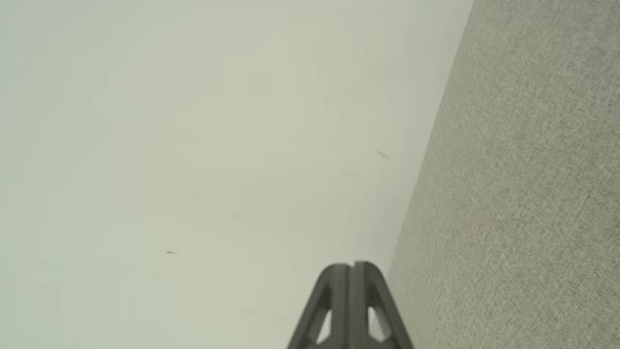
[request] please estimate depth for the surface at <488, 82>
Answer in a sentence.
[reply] Seen from the camera, the surface at <488, 82> lies at a depth of 34.1 cm.
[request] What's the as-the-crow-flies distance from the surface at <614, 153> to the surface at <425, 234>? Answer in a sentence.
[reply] Taking depth into account, the surface at <614, 153> and the surface at <425, 234> are 21.5 cm apart.
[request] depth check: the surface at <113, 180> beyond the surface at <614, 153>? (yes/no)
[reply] Yes
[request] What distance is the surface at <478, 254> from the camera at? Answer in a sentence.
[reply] The scene depth at the surface at <478, 254> is 28.7 cm.
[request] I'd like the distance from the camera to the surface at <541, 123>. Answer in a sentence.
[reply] The scene depth at the surface at <541, 123> is 25.3 cm.
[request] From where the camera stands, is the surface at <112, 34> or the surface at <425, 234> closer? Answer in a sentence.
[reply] Between the surface at <425, 234> and the surface at <112, 34>, the nearer to the camera turns out to be the surface at <425, 234>.
